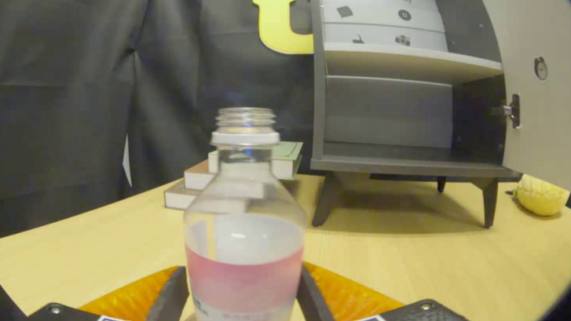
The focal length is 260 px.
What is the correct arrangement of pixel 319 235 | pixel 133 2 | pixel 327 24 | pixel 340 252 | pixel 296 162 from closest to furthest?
1. pixel 340 252
2. pixel 319 235
3. pixel 296 162
4. pixel 327 24
5. pixel 133 2

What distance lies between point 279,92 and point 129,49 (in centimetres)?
66.2

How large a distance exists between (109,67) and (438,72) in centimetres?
105.7

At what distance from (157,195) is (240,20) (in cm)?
75.2

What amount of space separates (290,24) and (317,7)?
476 mm

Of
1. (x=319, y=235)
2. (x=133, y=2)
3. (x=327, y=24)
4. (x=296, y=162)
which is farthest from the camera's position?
(x=133, y=2)

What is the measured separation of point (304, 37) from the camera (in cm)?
74.4

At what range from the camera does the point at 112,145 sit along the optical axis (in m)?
0.79

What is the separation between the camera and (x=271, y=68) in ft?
2.60

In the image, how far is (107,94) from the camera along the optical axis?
2.395 ft

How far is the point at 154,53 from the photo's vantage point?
2.709 ft

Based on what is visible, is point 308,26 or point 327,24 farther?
point 308,26

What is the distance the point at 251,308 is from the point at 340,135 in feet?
1.97

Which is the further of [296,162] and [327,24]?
[327,24]

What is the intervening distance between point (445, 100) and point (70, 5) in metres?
1.28

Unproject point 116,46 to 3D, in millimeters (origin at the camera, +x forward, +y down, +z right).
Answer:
(722, -510, -646)

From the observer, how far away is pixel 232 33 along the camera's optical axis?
800 mm

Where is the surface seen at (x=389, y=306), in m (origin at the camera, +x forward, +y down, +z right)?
(0.091, 0.077, 0.052)

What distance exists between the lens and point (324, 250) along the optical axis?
387 millimetres

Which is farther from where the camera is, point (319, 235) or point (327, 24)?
point (327, 24)

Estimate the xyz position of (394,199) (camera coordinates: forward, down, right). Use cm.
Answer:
(61.0, 11.8, 29.0)

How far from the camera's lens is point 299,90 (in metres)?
0.79

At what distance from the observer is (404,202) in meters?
0.59
